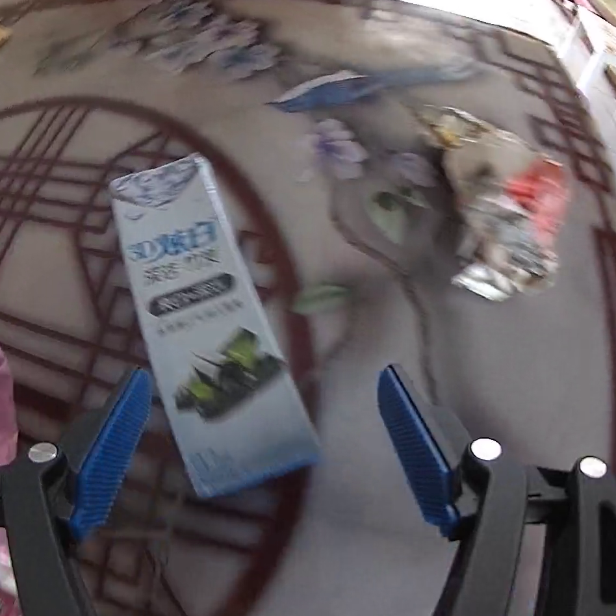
Edge to edge, how wide is the box at (229, 395)? A rough figure will do. Answer: roughly 47 mm
